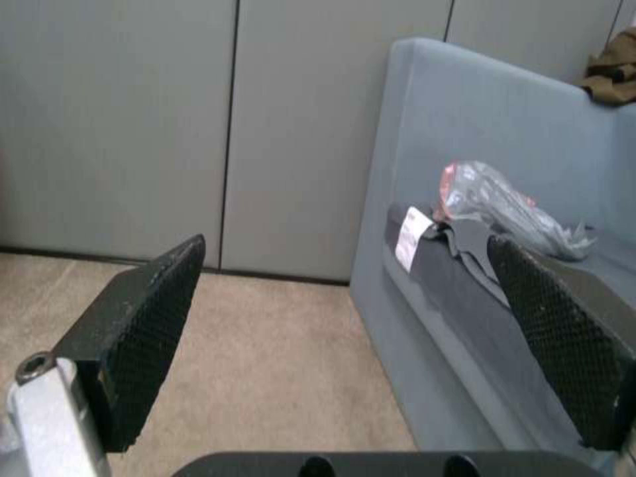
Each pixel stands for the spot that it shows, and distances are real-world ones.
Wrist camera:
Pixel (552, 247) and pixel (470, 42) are 500 millimeters apart.
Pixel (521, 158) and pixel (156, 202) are 1006 millimeters apart.
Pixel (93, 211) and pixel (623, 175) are 1543 millimeters apart.
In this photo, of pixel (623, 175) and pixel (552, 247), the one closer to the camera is pixel (552, 247).
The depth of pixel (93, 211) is 820 millimeters.
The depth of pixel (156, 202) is 847 millimeters.
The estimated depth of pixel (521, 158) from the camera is 892 millimeters.
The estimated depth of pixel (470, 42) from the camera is 900 millimeters.
